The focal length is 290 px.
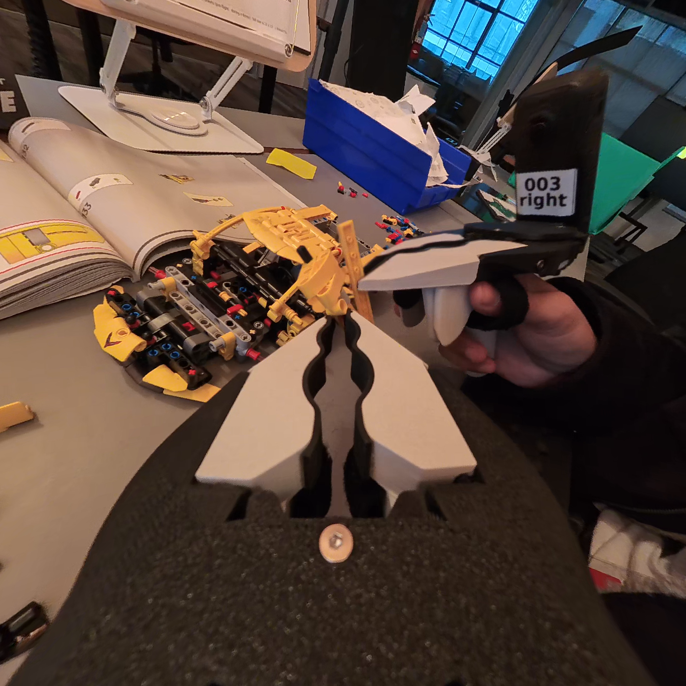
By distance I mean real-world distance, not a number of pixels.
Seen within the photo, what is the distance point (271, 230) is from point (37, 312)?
160mm

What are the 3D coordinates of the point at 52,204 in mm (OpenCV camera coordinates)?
(-214, -102, 212)

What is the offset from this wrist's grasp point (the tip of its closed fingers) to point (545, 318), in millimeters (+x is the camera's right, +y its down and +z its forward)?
(136, -2, 41)

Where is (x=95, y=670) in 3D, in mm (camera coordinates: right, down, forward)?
(-32, 42, 37)

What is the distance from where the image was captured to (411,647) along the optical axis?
0.129 ft

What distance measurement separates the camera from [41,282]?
0.18m

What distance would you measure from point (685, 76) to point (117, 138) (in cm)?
716.6

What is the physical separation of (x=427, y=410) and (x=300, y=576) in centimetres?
5.0

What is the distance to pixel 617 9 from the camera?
4.18 m

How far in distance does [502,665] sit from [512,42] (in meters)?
7.46

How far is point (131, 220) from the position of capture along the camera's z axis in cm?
22.6

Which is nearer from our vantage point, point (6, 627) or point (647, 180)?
point (6, 627)

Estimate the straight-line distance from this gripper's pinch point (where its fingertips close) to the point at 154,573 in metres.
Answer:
0.12

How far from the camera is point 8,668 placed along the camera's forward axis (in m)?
0.10

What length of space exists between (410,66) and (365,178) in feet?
17.70

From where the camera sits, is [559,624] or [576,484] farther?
[576,484]

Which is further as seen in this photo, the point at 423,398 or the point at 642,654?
the point at 642,654

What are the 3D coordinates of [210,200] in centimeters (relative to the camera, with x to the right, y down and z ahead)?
(-15.1, -16.2, 32.7)

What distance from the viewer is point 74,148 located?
0.823 feet

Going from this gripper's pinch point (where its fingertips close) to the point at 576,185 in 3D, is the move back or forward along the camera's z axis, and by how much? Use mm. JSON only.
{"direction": "forward", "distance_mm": 30}

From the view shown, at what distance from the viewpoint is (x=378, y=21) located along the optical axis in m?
1.09

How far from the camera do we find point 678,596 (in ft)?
0.49

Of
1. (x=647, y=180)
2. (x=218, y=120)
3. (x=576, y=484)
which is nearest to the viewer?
(x=576, y=484)

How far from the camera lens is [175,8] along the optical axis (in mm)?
277

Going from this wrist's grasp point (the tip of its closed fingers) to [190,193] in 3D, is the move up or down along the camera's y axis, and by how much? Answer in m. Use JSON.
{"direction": "up", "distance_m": 0.149}

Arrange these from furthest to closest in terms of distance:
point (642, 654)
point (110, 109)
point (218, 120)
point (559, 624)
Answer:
point (218, 120), point (110, 109), point (642, 654), point (559, 624)

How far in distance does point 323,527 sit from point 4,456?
0.18m
